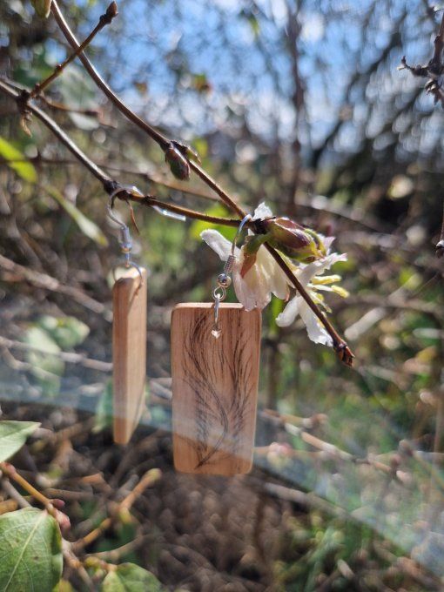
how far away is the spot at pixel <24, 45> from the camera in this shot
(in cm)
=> 30.2
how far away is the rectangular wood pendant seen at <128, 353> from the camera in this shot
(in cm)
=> 18.0
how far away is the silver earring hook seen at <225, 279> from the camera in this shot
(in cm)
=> 16.4
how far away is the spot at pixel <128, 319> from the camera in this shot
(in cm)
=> 17.8
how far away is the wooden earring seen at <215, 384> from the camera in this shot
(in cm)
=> 17.7
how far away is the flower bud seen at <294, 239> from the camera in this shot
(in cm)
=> 14.7
